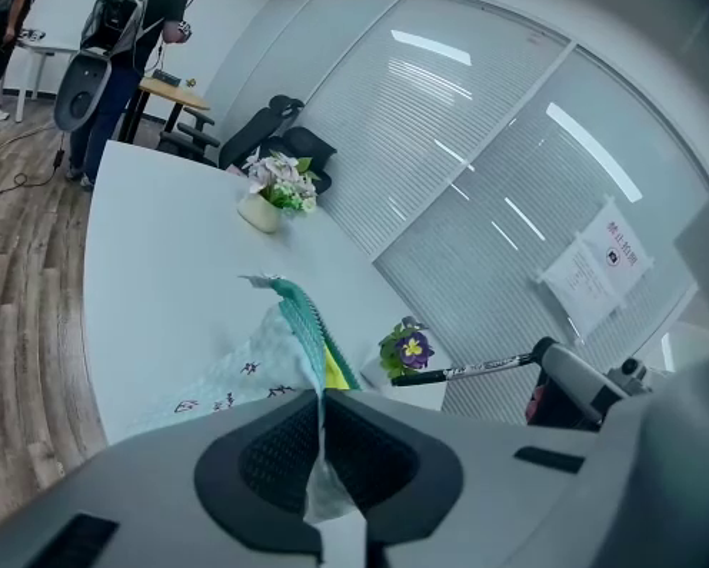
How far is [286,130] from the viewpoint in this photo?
3.429 ft

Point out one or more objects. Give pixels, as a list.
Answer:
- pouch (279, 349)

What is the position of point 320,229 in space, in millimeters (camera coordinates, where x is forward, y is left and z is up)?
(863, 134, 224)

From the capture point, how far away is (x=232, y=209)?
1.634 feet

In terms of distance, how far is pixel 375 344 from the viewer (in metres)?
0.55

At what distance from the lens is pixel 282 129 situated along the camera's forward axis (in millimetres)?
1234

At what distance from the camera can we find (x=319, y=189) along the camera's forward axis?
104.2cm

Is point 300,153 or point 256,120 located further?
point 256,120

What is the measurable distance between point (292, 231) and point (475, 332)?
83.6cm

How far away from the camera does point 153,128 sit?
1.67m

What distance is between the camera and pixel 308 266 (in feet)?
1.90

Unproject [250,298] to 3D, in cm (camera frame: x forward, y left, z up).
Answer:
(35.2, 18.2, -2.5)

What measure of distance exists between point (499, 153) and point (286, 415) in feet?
3.79

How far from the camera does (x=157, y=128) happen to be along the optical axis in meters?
1.74

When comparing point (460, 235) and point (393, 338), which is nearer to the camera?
point (393, 338)

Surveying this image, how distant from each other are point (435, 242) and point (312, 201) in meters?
0.65

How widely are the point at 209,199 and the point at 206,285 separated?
0.30m

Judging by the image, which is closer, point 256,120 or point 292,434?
point 292,434
